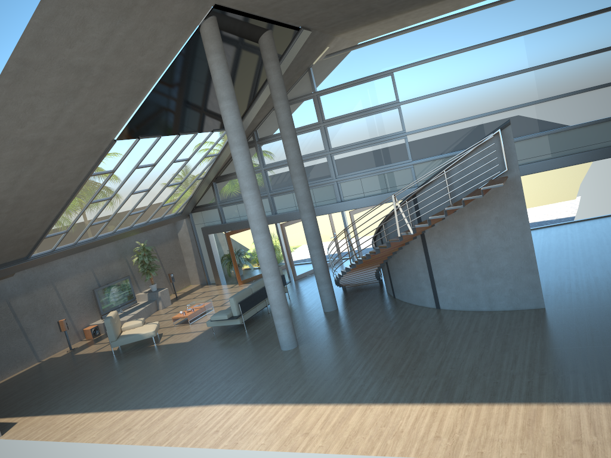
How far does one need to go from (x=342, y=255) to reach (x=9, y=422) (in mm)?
12084

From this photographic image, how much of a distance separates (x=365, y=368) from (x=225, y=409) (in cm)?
251

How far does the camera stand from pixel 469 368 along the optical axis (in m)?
8.38

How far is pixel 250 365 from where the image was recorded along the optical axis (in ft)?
35.6

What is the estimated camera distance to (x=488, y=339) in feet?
30.6

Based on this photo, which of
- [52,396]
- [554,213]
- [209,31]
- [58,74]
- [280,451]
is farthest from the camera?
[554,213]

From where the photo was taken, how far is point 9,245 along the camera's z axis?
42.2 ft

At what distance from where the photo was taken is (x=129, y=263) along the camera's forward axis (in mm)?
18753

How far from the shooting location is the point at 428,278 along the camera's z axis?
1150 centimetres

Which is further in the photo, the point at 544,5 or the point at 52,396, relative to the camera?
the point at 544,5

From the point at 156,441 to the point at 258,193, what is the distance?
4.98 m

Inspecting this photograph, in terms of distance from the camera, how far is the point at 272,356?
36.2ft

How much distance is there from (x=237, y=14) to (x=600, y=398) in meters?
9.40

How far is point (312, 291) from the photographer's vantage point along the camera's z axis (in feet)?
51.3

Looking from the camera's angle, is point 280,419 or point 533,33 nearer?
point 280,419

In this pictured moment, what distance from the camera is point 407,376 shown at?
862 centimetres

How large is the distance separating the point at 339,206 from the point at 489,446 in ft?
35.7

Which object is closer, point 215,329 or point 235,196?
point 215,329

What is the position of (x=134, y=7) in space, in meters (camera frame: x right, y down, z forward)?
(-2.82, -3.66, 8.74)

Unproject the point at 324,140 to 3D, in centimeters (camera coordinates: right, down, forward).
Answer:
(59, -277, 1656)

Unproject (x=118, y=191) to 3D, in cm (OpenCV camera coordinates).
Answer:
(-509, -101, 1439)

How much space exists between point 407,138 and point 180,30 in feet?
25.5

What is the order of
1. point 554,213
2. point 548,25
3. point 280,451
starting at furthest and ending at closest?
point 554,213
point 548,25
point 280,451
